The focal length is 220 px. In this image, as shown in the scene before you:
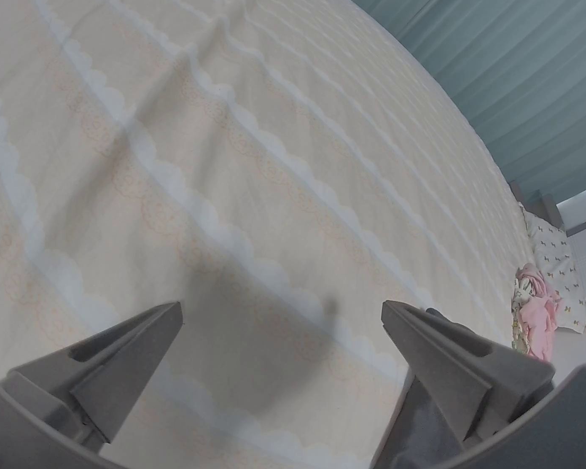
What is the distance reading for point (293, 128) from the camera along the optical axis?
0.557 ft

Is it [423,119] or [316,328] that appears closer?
[316,328]

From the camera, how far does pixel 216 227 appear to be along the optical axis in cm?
11.8

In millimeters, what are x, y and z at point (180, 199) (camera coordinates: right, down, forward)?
(-62, -18, 110)

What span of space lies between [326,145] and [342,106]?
0.081 metres

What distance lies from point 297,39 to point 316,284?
0.317m

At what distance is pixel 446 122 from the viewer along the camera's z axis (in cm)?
49.5

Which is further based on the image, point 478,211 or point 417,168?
point 478,211

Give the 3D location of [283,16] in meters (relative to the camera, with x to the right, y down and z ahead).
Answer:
(-0.011, -0.347, 0.245)

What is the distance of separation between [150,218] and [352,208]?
147mm

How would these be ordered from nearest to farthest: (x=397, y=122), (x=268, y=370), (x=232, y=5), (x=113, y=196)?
(x=113, y=196)
(x=268, y=370)
(x=232, y=5)
(x=397, y=122)

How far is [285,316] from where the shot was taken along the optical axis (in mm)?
125

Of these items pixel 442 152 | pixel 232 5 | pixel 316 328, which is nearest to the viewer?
pixel 316 328

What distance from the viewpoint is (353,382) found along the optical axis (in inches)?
5.30

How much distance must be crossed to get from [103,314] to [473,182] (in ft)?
2.140

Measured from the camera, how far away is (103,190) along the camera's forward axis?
3.47 inches

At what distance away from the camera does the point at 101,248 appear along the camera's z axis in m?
0.084

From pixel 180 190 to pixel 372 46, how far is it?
597 millimetres

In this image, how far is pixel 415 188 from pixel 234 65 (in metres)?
0.244

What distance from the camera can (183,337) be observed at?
0.095m

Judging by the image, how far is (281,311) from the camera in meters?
0.125

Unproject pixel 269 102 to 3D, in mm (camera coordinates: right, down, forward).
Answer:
(-19, -112, 165)

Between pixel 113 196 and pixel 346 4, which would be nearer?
pixel 113 196
